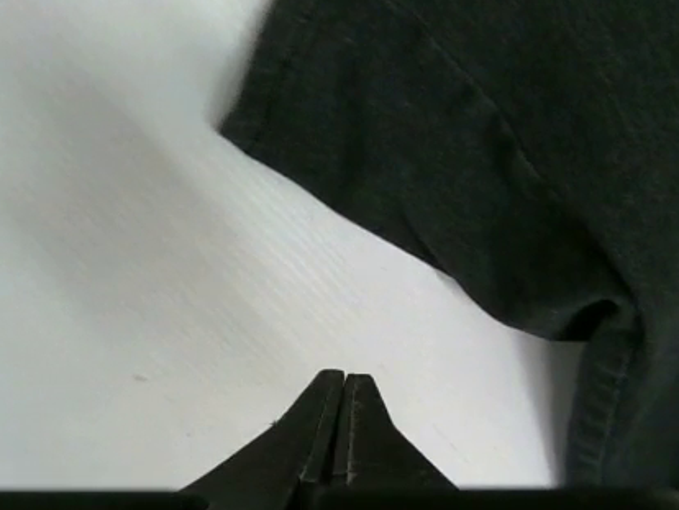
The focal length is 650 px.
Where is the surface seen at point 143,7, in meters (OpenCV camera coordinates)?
(-0.068, -0.085, 0.234)

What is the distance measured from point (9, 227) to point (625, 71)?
0.246 meters

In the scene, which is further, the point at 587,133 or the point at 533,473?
the point at 533,473

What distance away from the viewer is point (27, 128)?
9.76 inches

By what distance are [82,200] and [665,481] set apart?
0.999ft

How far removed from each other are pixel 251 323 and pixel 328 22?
12.7 centimetres

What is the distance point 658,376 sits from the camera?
277 mm

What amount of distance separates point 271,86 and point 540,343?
6.46 inches

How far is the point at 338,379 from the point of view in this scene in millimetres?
138

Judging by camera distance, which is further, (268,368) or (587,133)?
(268,368)

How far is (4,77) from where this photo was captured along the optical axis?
0.241m

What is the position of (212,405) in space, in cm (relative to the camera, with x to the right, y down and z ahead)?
(-5.9, 7.1, 29.9)

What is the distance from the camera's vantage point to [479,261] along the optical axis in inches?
10.65

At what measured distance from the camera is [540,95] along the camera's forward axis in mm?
249

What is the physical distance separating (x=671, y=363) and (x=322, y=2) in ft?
0.689

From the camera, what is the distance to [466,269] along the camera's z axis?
0.272 meters

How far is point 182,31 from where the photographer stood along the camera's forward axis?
23.7 cm

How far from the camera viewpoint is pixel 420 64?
0.244 m

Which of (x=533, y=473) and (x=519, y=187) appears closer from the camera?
(x=519, y=187)

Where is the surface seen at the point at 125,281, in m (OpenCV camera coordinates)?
(-0.089, 0.011, 0.273)

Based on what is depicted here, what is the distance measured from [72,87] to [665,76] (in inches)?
8.63
